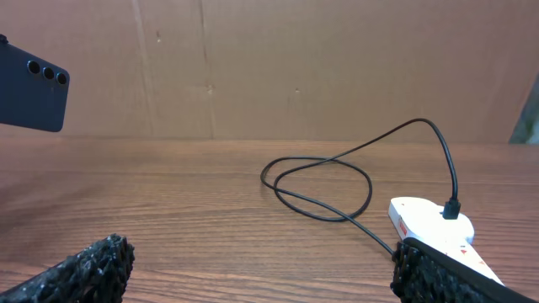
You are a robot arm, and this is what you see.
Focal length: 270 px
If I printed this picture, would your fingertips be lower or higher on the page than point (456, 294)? Higher
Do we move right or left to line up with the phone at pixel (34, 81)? Left
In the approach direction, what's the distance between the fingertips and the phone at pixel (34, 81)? 21.3cm
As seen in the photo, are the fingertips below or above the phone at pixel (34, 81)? Below
